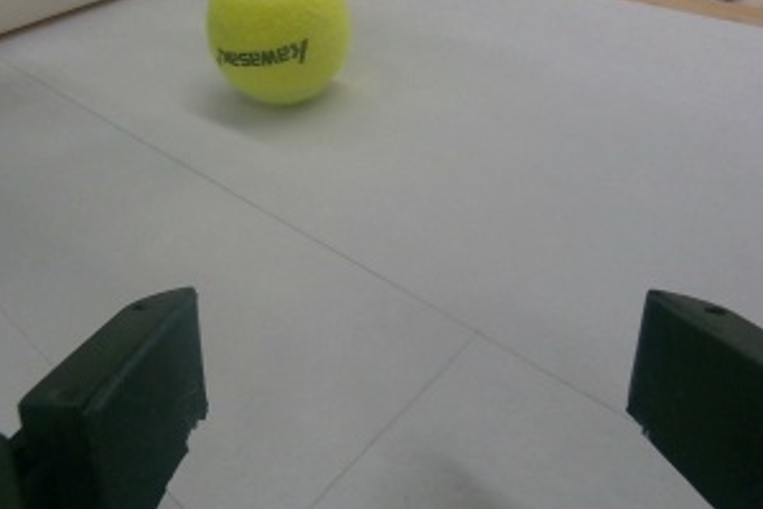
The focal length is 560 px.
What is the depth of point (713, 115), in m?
0.25
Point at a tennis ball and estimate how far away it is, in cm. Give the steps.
Position in the image: (278, 26)
Edges: (209, 45), (347, 45)
Size in the image = 347 - 209 = 138 px
Physical size ≈ 6.2 cm
Distance from the camera = focal length * physical size / size in the image = 560 * 6.2 / 138 = 25.2 cm
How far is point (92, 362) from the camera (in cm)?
7.1
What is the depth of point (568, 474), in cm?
13.7
